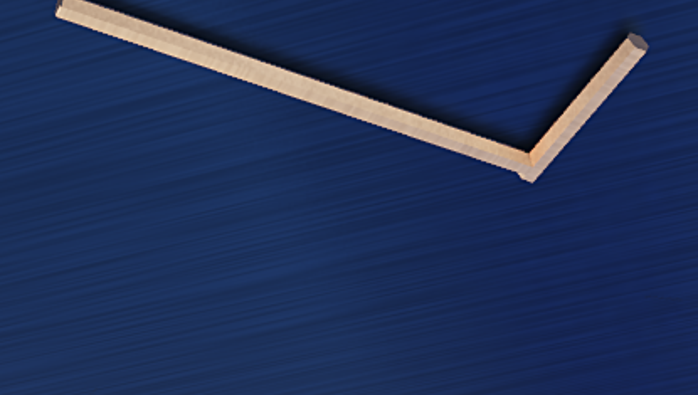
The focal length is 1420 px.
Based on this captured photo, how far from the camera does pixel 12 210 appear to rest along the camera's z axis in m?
0.187

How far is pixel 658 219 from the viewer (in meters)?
0.198

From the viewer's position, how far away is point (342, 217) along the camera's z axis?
0.633 feet

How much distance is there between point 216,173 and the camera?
0.185 m

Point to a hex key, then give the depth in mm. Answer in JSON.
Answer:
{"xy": [359, 101], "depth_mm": 175}

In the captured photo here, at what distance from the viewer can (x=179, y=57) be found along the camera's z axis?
0.167 m

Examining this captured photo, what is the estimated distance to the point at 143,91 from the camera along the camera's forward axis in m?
0.174
